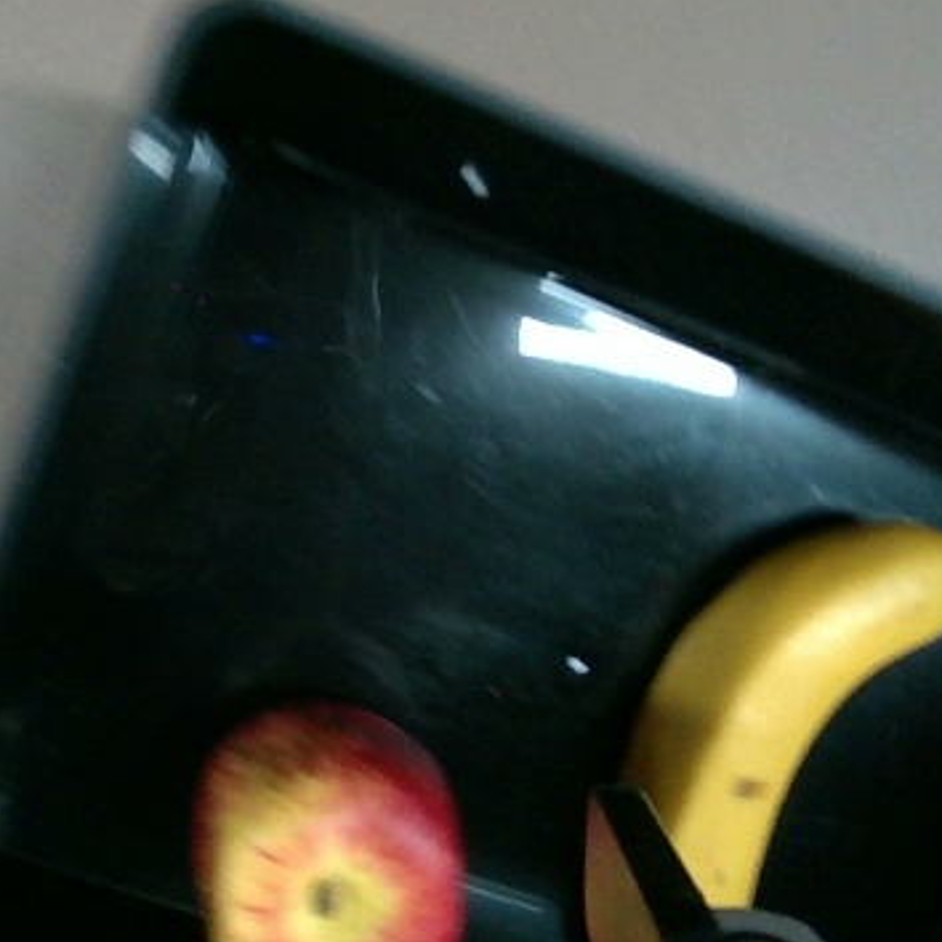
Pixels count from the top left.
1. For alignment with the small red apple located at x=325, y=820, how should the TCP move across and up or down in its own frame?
right by 0.5 cm / down by 3.1 cm
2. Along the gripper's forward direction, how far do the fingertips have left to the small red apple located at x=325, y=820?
7.6 cm
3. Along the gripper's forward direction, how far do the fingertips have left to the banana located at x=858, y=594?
11.4 cm
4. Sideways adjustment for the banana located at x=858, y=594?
right by 14.7 cm
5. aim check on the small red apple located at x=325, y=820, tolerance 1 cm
no
